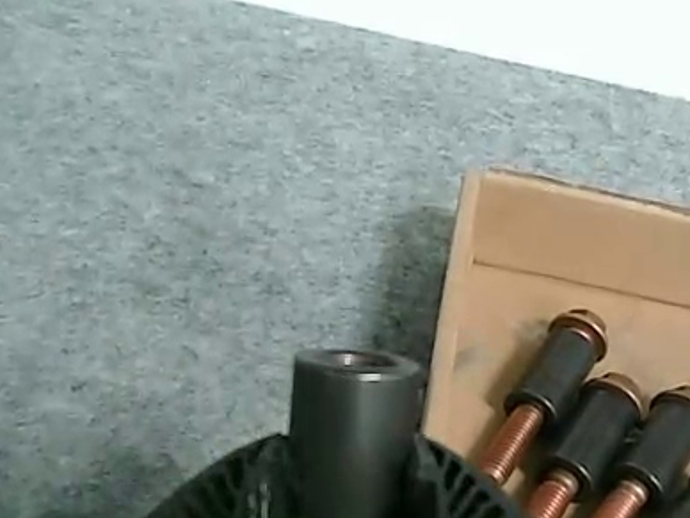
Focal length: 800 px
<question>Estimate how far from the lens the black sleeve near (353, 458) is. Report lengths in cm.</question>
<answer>12</answer>
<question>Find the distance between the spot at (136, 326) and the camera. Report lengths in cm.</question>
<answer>27</answer>
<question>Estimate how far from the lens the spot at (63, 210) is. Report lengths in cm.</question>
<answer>31</answer>
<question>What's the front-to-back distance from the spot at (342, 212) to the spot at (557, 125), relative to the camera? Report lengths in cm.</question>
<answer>8</answer>
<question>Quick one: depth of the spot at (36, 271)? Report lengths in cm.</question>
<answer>28</answer>
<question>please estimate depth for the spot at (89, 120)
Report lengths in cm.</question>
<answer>35</answer>
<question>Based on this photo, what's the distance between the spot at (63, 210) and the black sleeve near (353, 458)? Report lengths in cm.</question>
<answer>22</answer>
